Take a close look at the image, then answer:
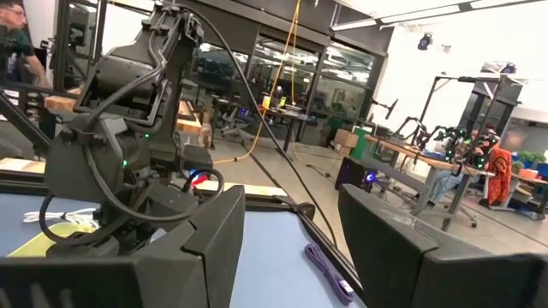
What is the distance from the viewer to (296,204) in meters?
0.794

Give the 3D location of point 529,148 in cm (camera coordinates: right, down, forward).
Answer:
(420.4, -4.8, 448.8)

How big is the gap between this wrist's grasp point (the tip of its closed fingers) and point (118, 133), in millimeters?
204

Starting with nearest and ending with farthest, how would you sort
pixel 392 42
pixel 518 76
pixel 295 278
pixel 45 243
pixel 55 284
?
pixel 55 284 < pixel 45 243 < pixel 295 278 < pixel 518 76 < pixel 392 42

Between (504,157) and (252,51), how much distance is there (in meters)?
3.717

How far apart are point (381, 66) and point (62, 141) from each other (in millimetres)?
5652

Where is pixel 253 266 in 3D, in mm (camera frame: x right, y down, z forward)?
(-34, 213, 513)

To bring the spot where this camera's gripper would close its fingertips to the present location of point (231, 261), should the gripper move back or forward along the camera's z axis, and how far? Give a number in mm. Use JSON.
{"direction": "back", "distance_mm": 27}

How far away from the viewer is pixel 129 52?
0.303 m

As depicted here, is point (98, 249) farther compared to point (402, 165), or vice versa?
point (402, 165)

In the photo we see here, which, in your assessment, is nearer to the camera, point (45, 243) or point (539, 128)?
point (45, 243)

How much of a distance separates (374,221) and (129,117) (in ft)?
0.866

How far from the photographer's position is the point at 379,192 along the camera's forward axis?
3620mm

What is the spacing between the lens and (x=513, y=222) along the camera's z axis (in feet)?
12.957

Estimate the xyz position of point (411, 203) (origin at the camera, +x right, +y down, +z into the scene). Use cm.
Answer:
(164.5, 61.2, 326.8)

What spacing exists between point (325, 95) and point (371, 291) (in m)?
5.212

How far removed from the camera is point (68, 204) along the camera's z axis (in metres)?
0.557

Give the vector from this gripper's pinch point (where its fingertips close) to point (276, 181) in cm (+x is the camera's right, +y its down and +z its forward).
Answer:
(3.4, 34.0, 318.5)

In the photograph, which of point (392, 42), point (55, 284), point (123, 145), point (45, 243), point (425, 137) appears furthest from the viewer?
point (392, 42)

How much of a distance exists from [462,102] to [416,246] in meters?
4.418

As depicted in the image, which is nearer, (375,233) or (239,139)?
(375,233)

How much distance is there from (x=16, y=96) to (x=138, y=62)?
5.586 ft

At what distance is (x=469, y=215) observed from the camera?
134.94 inches

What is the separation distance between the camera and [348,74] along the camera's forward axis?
16.738 ft

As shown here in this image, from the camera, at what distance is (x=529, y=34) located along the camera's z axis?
3.908 m

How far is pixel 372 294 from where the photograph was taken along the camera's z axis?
0.082 m

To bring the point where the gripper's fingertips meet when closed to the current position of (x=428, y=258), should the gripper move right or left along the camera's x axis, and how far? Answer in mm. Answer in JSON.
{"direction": "right", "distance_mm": 22}
